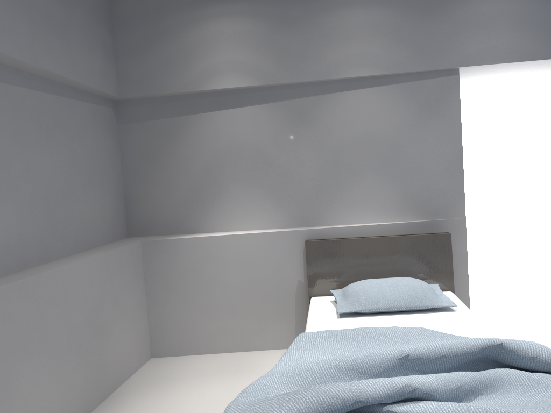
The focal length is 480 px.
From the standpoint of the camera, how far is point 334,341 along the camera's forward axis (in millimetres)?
2343

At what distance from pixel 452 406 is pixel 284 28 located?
284cm

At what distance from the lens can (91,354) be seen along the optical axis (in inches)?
112

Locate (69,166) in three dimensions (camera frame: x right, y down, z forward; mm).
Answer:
(-1329, -255, 3072)

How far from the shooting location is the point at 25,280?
7.64 ft

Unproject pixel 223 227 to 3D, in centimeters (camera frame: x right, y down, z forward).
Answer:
(-41, 17, 377)

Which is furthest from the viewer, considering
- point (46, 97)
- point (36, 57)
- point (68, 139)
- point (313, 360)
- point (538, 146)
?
point (538, 146)

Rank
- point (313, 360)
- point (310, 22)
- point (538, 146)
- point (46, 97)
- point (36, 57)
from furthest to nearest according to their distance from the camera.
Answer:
1. point (538, 146)
2. point (310, 22)
3. point (46, 97)
4. point (36, 57)
5. point (313, 360)

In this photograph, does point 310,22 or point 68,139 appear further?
point 310,22

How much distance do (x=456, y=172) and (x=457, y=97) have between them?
547 mm

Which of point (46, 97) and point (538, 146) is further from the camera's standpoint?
point (538, 146)

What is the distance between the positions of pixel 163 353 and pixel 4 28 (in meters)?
2.42

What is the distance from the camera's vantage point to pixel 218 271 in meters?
3.58

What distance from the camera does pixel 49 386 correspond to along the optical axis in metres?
2.46

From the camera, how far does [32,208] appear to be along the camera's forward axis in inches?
105

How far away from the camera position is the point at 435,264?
133 inches

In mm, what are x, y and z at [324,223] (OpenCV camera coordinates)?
(375, 131, 3676)

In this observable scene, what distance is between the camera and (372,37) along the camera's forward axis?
11.4ft

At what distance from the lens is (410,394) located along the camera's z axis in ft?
5.32

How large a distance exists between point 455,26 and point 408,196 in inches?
49.8

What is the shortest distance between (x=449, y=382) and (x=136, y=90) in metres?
3.01

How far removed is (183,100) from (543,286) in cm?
373

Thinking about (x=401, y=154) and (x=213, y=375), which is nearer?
(x=213, y=375)
